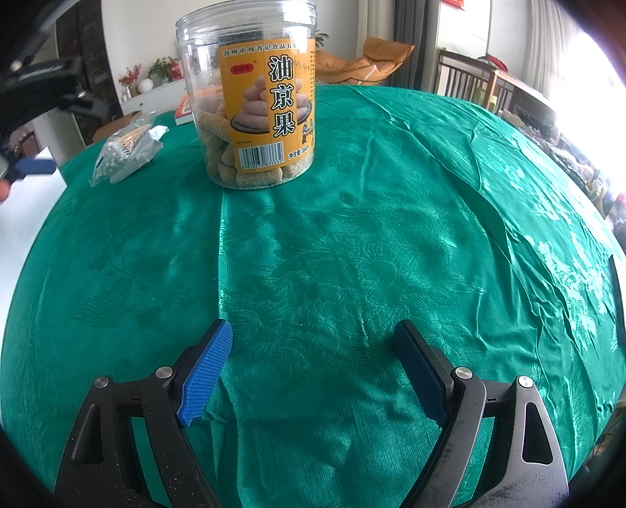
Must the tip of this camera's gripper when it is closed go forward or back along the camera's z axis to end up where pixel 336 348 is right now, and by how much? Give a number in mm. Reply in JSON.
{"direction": "back", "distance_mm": 19}

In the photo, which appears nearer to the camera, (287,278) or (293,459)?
(293,459)

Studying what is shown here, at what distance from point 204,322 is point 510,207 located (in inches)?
11.00

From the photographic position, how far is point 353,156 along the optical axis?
0.716 ft

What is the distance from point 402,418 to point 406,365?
27 mm

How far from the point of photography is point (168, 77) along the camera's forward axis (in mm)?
1706

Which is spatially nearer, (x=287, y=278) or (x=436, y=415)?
(x=436, y=415)

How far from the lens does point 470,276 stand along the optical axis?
132 millimetres

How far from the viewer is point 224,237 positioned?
15.5 centimetres

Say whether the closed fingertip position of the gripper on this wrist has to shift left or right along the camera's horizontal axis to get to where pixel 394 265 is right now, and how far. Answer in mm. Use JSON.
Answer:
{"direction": "right", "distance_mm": 49}

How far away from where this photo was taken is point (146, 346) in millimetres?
107

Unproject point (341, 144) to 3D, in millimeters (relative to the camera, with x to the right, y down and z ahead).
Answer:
(32, -120, 234)

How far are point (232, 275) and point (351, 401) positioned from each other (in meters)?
0.094

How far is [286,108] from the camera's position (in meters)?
0.143

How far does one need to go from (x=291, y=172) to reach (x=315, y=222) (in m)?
0.055

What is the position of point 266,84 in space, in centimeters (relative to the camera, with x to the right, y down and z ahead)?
(-2.8, -11.1, 12.3)

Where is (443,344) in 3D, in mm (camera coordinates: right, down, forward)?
(70, 45, 107)

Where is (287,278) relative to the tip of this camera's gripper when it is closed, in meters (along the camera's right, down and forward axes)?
(-0.014, -0.025, 0.006)

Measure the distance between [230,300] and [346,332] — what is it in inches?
2.55

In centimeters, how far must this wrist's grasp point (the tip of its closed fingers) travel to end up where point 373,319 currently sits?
3.3

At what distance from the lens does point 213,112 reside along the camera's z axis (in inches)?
5.77

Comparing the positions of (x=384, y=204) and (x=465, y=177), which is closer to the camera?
(x=384, y=204)

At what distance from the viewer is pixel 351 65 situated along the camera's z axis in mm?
1304

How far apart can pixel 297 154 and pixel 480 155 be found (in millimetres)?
256

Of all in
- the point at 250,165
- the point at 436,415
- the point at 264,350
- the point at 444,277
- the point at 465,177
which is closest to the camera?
the point at 436,415

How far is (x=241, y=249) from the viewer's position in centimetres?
14.8

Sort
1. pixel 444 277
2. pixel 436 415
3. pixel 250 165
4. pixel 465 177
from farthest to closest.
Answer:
pixel 465 177, pixel 250 165, pixel 444 277, pixel 436 415
